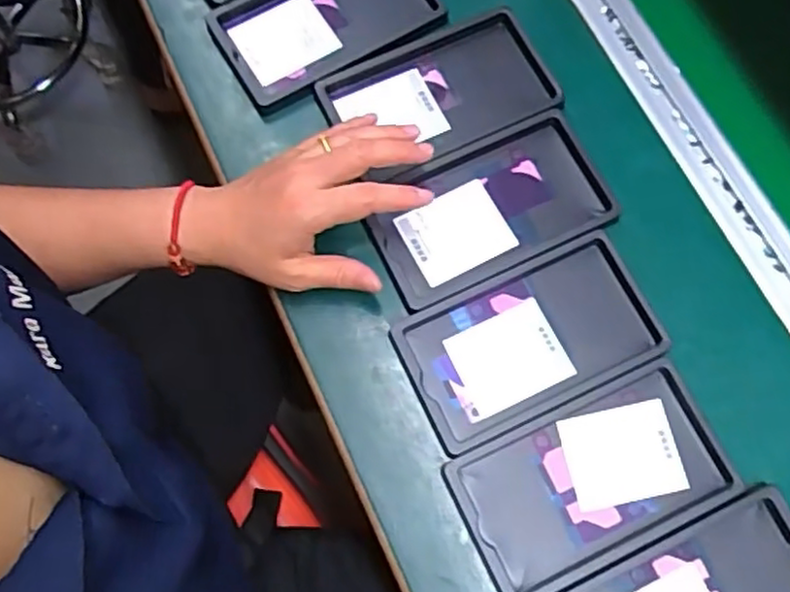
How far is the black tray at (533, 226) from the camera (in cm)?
48.7
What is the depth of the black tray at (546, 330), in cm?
45.8
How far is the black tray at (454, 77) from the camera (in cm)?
50.8
